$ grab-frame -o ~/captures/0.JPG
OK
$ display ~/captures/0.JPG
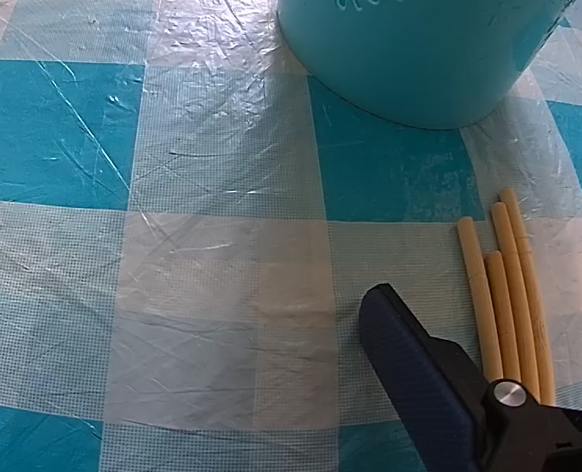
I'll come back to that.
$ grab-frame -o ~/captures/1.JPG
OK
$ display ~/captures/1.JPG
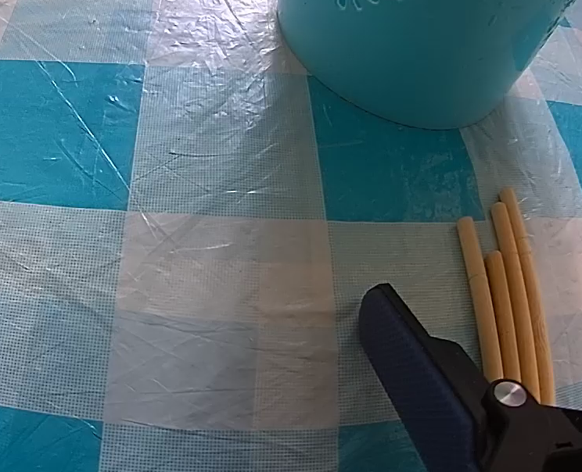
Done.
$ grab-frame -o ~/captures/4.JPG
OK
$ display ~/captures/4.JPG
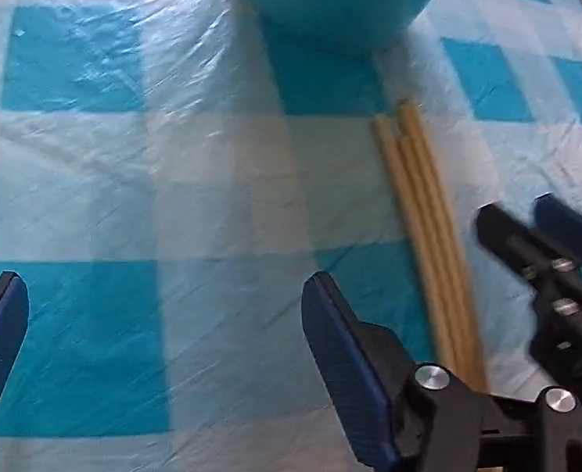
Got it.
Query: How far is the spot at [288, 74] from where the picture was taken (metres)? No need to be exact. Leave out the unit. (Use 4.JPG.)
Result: 0.20
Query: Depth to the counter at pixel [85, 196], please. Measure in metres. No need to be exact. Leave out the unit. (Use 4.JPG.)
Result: 0.15
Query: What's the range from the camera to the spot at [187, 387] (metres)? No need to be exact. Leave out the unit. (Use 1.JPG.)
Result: 0.11
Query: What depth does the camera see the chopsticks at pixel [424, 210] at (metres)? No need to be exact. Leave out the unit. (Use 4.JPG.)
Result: 0.20
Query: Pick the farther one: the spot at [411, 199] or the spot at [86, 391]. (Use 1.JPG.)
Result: spot at [411, 199]
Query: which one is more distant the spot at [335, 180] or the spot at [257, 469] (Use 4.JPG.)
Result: spot at [335, 180]
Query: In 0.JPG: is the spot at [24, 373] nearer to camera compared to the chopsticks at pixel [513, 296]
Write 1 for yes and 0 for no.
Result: 1
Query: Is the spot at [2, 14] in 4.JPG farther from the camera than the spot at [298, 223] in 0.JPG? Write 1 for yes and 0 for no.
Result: 1
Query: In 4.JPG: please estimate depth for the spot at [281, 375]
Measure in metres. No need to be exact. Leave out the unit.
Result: 0.15
